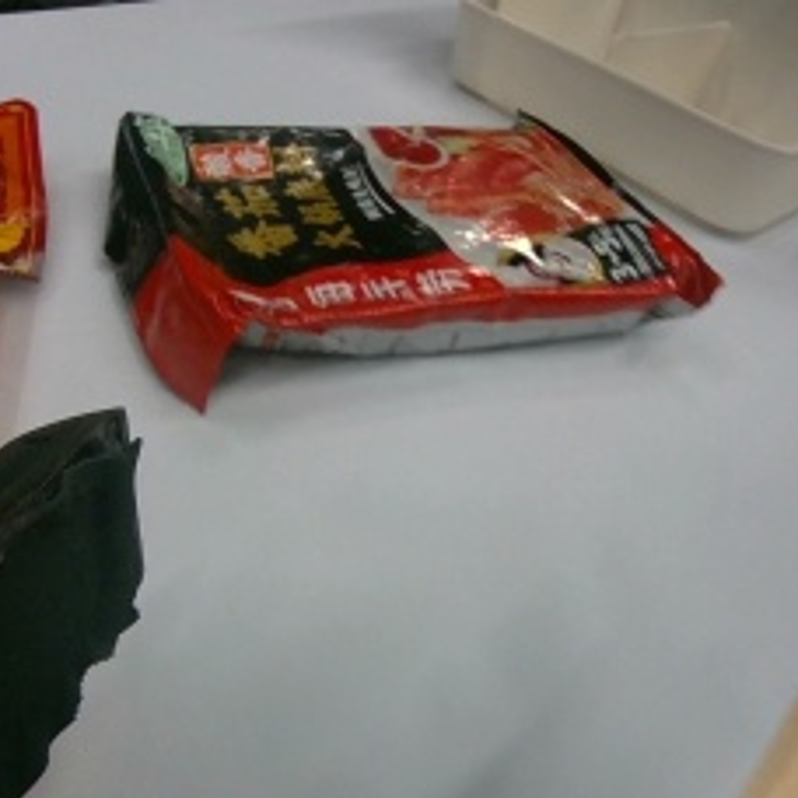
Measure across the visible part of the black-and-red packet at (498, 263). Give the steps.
Real size ≈ 21.7 cm
Opposite edges: (113, 260), (708, 265)
Size in pixels = √((708 − 113)² + (265 − 260)²) = 595 px
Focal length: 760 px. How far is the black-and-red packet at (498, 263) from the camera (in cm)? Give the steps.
Distance from the camera = focal length × real size / size in pixels = 760 × 21.7 / 595 = 27.7 cm
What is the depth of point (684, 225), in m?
0.383
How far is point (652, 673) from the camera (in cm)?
19.6
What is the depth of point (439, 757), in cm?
17.0
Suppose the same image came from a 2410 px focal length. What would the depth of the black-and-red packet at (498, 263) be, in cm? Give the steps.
Distance from the camera = focal length × real size / size in pixels = 2410 × 21.7 / 595 = 87.9 cm
